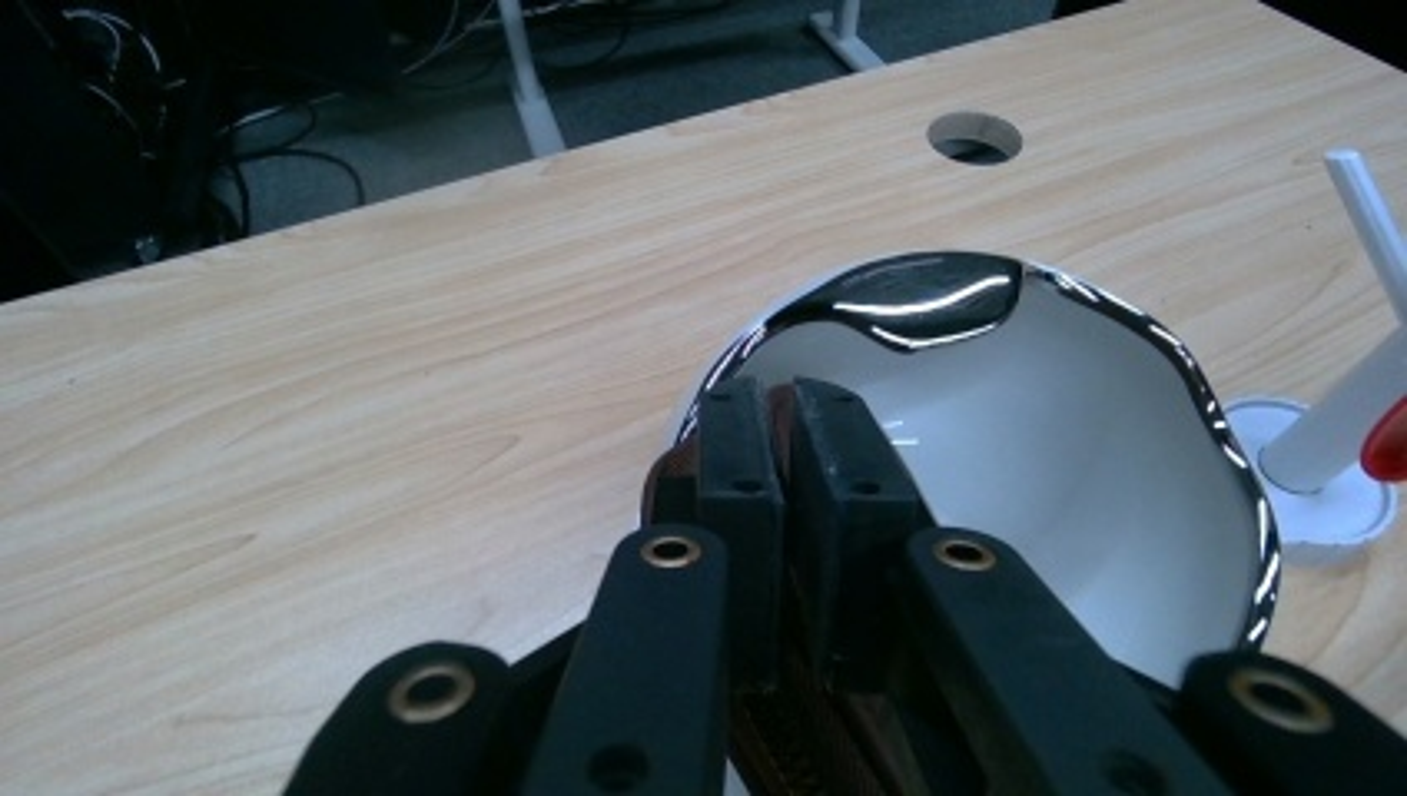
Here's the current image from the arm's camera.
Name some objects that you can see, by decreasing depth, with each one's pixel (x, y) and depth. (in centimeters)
white plastic stand: [542, 134], 155.6 cm
black cable: [243, 223], 144.2 cm
black cable: [220, 220], 143.6 cm
white plastic stand: [1305, 459], 22.9 cm
shiny metal bowl: [1030, 406], 19.7 cm

